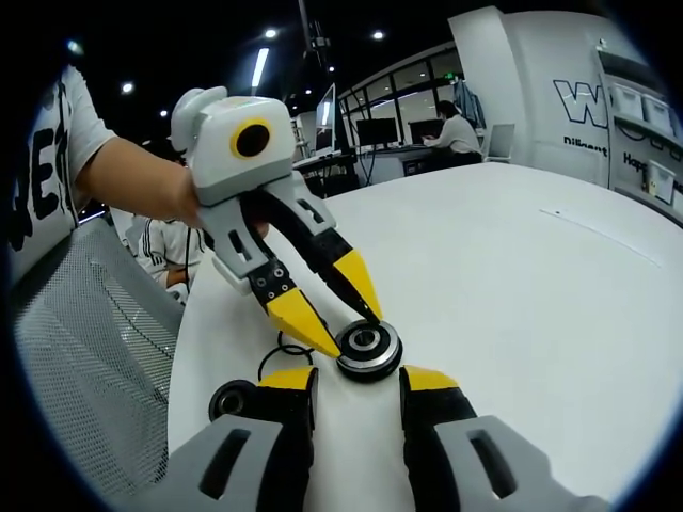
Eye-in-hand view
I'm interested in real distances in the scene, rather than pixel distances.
What distance is there between pixel (236, 204) and pixel (265, 138)? My estimate is 4.9 centimetres.
Determine the additional camera distance of pixel (288, 264) over pixel (509, 328). Close to 16.2 centimetres.
Say how far pixel (430, 91) is from pixel (509, 328). Straight line: 385.7 centimetres.
What depth would a depth sensor at the camera report for pixel (265, 138)? Somewhere near 11.9 centimetres.
What's the depth of pixel (423, 422) in this frame? Roughly 5.6 centimetres.
Can you tell how far pixel (236, 204) is from the camera? Pixel (236, 204) sits about 13.9 centimetres away.
